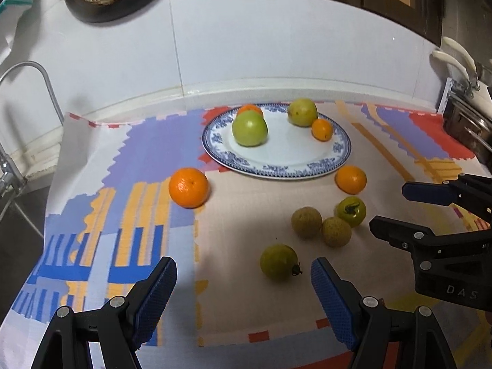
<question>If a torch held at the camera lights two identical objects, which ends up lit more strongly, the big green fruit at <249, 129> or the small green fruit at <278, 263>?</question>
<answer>the small green fruit</answer>
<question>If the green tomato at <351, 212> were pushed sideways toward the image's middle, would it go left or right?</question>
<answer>left</answer>
